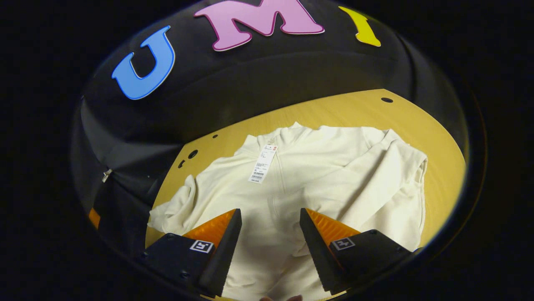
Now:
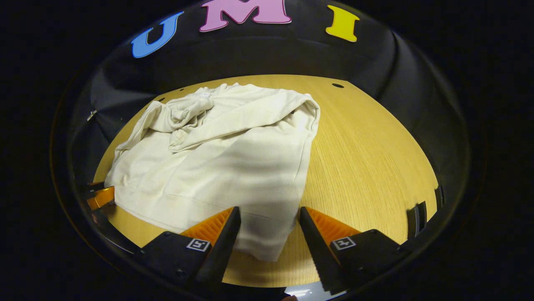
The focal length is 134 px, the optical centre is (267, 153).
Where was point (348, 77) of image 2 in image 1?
[384, 85]
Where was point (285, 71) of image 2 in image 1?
[331, 92]
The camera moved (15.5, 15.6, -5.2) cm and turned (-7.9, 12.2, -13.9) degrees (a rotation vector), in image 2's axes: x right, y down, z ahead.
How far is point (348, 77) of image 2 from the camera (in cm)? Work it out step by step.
Same point in image 1: (384, 85)
Lens distortion: too large to triangulate
Depth ≈ 52.6 cm
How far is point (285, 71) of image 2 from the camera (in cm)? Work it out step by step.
Same point in image 1: (331, 92)
Lens distortion: too large to triangulate
Depth ≈ 52.7 cm
